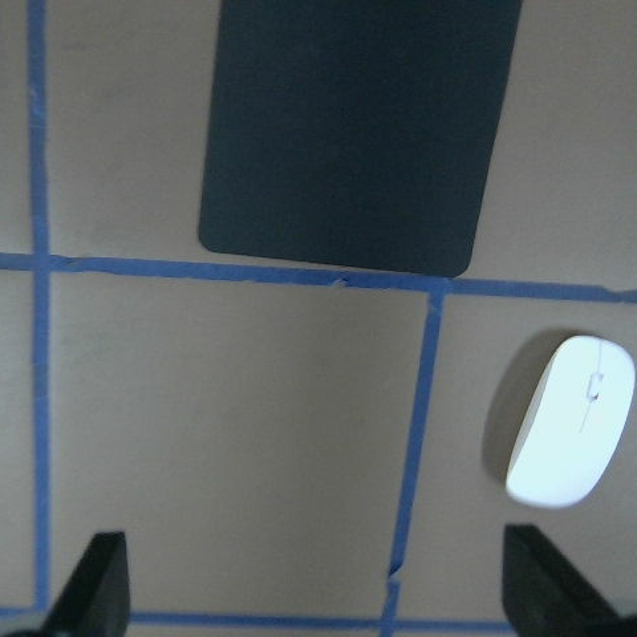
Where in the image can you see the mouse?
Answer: (571, 422)
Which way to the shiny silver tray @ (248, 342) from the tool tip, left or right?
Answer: No shiny silver tray in view.
